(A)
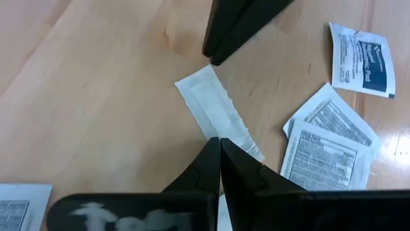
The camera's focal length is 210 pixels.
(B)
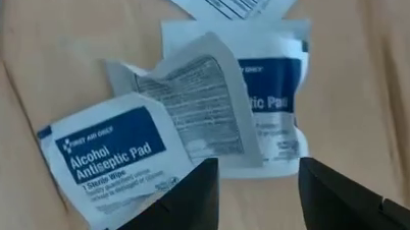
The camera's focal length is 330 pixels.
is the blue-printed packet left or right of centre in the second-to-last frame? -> right
